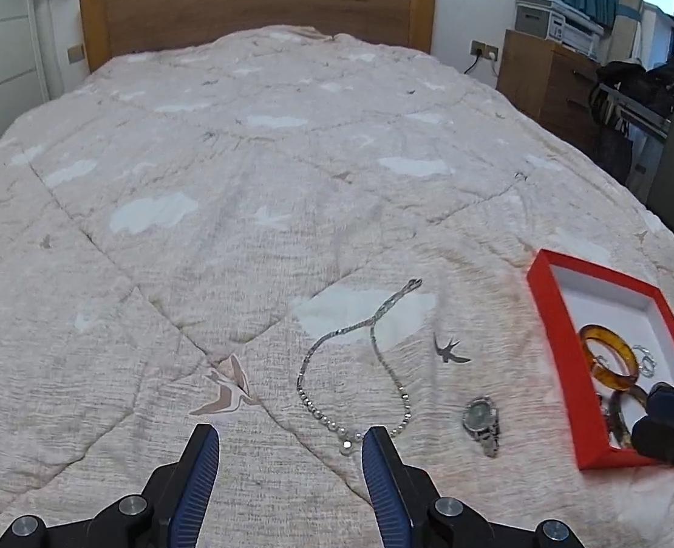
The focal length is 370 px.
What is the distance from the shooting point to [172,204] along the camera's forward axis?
390mm

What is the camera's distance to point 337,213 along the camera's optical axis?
1.301ft

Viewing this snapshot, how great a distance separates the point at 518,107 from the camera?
161.9cm

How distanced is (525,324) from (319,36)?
1359mm

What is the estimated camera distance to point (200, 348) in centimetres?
24.4

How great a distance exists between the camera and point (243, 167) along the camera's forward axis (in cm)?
47.0

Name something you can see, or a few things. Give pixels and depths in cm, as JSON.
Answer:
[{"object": "bedspread", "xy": [173, 265], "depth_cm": 30.8}]

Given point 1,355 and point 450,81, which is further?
point 450,81

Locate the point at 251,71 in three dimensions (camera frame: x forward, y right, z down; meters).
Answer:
(0.956, -0.224, -0.597)

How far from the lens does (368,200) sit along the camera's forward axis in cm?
43.4

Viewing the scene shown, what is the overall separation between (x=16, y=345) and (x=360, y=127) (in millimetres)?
624

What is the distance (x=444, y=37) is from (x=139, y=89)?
57.53 inches

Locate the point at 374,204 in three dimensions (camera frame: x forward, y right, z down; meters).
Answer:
(0.427, 0.044, -0.081)

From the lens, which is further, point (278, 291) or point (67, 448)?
point (278, 291)

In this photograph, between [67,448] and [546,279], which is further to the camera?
[546,279]

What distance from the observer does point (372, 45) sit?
1.229 meters

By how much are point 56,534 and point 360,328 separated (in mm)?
239

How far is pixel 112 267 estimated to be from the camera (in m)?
0.303
